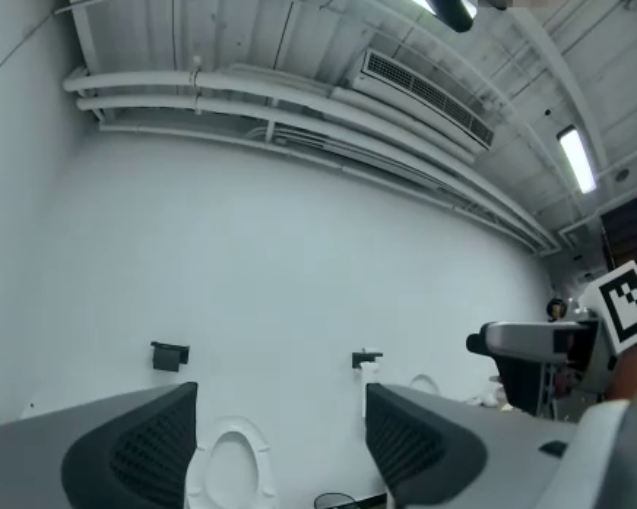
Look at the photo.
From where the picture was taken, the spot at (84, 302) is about 77.3 cm away.
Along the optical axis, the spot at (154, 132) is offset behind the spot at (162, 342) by 42.1 cm.
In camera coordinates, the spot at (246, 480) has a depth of 57.5 cm.
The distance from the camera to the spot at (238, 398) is 94.1 cm.
